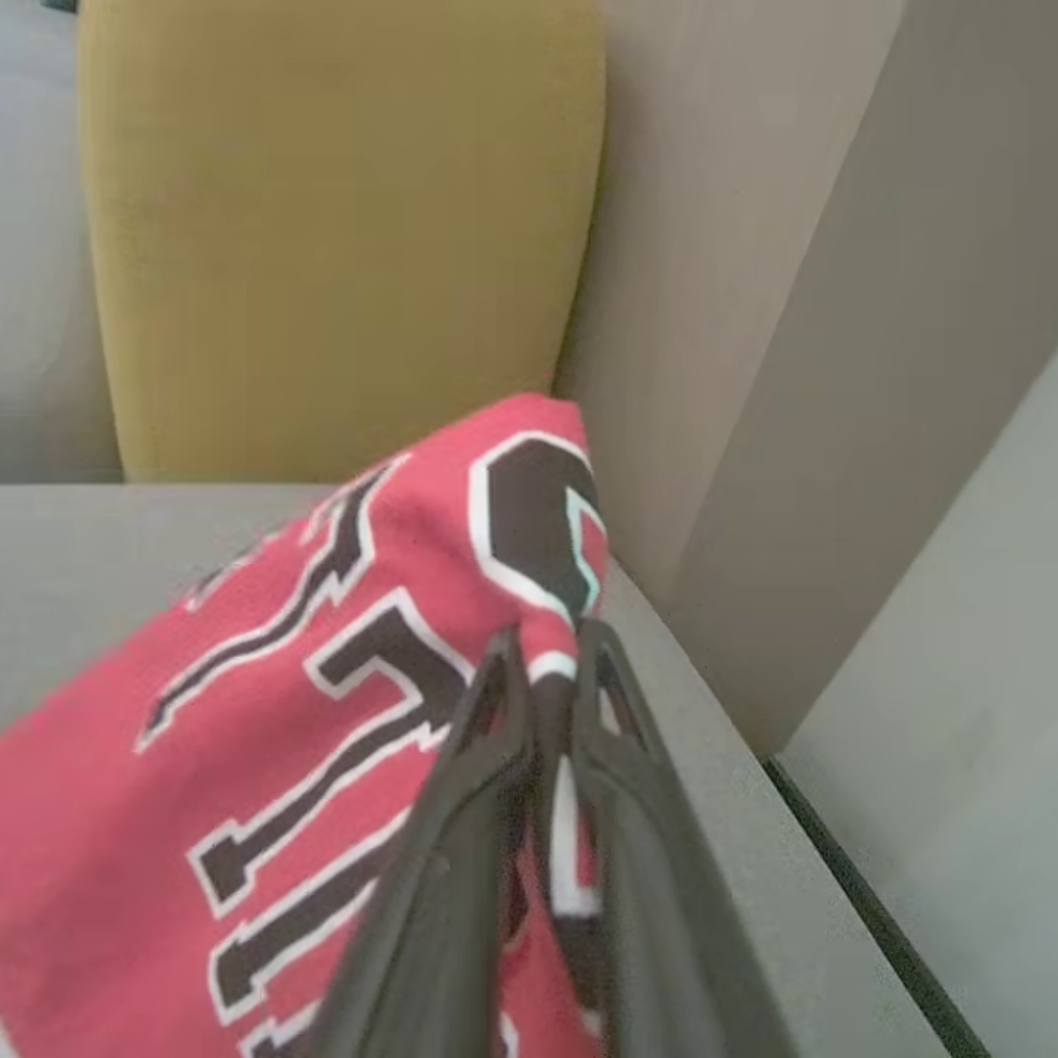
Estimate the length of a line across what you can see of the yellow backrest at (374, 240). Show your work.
Actual size ≈ 29.9 cm
Endpoints: (93, 240), (584, 240)
Size in the image = 584 - 93 = 491 px
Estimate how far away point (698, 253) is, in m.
0.411
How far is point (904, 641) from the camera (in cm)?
57.1
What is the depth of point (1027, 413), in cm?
45.7
